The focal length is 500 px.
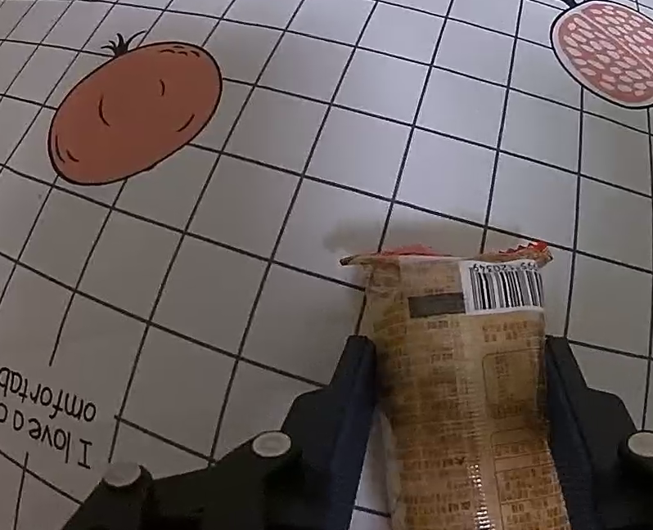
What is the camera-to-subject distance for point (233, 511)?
0.069 meters

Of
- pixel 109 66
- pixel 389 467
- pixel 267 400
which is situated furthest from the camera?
pixel 109 66

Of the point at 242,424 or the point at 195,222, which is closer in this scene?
the point at 242,424

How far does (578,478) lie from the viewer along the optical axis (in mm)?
73

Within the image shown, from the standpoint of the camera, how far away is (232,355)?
0.448 ft

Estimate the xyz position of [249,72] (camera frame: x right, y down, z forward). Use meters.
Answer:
(-0.030, -0.068, 0.173)

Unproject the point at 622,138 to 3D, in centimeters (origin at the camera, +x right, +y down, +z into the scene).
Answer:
(10.6, -4.6, 15.6)

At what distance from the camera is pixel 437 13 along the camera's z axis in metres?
0.181

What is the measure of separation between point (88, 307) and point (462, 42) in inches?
6.37

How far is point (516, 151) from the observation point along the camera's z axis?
15.5 cm

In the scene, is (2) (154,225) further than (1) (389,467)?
Yes

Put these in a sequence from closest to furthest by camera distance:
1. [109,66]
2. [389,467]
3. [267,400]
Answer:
[389,467], [267,400], [109,66]

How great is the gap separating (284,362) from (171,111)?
0.315ft

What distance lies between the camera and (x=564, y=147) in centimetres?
15.5

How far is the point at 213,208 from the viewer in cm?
15.3

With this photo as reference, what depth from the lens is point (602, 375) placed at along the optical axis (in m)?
0.127

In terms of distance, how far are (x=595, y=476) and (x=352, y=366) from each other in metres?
0.056

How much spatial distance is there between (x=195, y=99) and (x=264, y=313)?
8.2 cm

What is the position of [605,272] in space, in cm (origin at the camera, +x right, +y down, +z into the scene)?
(8.5, 0.4, 13.8)

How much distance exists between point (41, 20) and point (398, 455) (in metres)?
0.238

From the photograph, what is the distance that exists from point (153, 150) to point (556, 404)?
0.143 m

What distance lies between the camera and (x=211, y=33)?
0.594 ft
